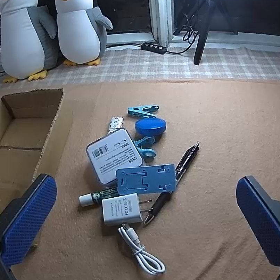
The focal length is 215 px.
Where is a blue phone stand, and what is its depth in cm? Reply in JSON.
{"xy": [146, 179], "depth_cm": 27.0}
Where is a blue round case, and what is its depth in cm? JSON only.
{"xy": [150, 127], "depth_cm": 33.0}
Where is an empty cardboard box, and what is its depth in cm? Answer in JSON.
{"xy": [56, 130], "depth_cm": 31.3}
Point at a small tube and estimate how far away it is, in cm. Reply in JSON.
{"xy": [96, 197], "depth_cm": 26.8}
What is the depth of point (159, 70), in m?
0.483
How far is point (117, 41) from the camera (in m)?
0.583
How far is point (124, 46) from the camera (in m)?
0.581
